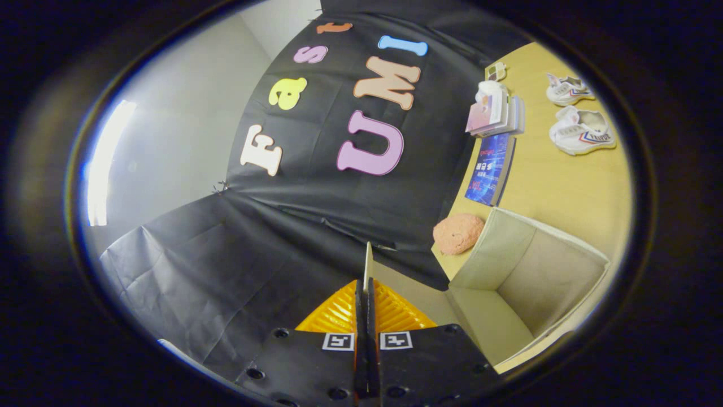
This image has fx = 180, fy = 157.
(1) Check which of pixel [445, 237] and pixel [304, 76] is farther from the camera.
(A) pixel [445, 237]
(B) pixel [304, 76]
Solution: B
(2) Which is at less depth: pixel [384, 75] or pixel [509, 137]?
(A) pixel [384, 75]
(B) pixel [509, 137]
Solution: B
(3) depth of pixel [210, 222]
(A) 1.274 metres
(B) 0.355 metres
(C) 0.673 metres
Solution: C
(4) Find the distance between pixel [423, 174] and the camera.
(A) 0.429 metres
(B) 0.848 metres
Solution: B
